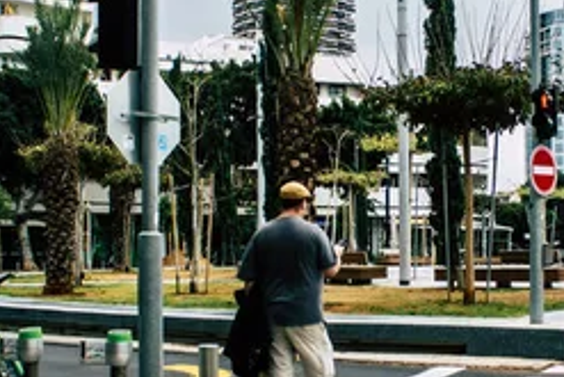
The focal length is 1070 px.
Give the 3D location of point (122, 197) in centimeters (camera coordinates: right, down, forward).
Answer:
(-606, 37, 4159)

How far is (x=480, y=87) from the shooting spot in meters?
17.4

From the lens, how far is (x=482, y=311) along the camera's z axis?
54.8ft

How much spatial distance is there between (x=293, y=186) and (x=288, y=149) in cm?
1128

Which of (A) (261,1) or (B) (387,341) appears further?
(A) (261,1)

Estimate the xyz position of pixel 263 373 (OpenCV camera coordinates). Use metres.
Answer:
(-0.13, 1.34, 7.73)

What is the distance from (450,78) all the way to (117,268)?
28.1m

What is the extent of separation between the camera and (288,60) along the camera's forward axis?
19568 mm

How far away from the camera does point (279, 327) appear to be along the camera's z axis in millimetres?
7636

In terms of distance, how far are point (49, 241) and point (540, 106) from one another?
1398 centimetres

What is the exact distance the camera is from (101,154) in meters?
32.1

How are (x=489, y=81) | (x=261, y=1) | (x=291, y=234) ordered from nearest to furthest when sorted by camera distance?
1. (x=291, y=234)
2. (x=489, y=81)
3. (x=261, y=1)

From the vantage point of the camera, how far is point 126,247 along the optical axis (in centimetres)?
4181

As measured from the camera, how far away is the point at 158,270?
25.3 feet

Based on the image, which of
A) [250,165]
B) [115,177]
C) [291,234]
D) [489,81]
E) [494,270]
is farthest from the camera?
[250,165]

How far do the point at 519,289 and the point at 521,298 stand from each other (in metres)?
4.39

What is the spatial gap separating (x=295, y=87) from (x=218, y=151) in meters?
35.1

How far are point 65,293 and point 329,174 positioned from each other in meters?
20.7

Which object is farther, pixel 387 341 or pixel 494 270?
pixel 494 270

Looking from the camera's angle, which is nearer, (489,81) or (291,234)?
(291,234)

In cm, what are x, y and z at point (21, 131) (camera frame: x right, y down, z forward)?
(-1359, -296, 5787)

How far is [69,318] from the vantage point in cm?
1836

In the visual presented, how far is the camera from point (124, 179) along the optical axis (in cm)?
3597
